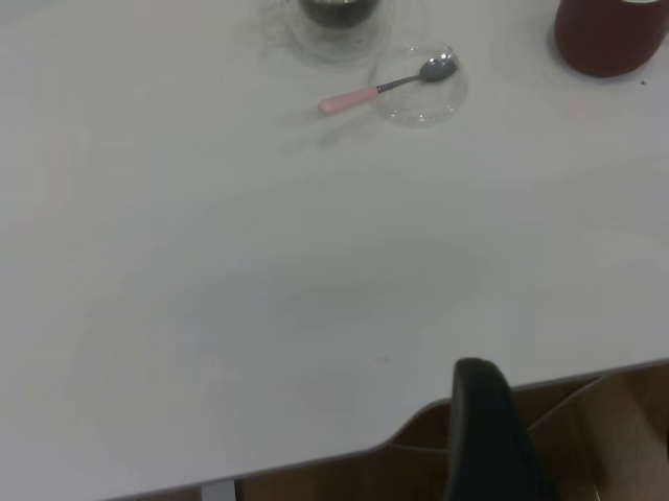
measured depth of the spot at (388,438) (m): 0.46
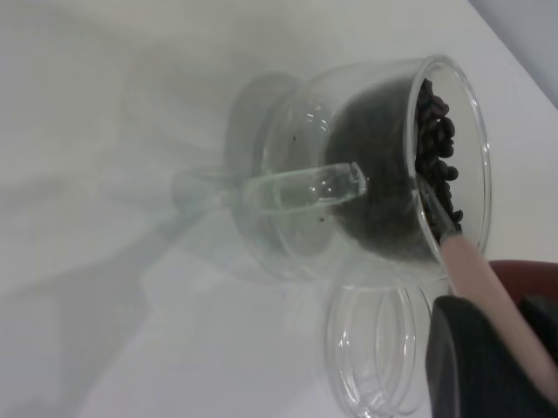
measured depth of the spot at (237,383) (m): 0.23
